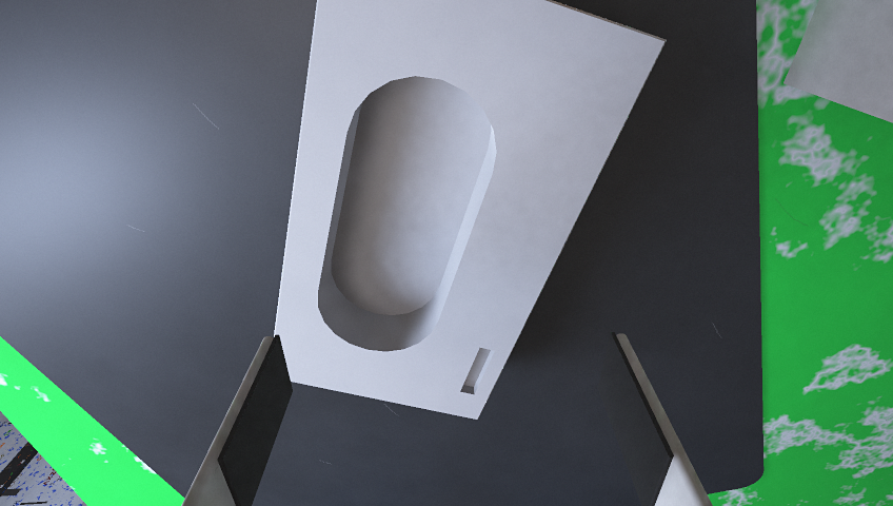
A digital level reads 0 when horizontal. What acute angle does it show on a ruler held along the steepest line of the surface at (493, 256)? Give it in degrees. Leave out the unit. 0
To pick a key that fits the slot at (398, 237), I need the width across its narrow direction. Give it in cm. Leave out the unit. 4.6
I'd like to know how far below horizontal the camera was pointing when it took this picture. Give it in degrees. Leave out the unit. 58
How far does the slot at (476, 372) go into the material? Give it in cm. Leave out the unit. 0.4
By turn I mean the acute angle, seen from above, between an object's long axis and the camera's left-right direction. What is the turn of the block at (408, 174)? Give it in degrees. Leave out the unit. 74
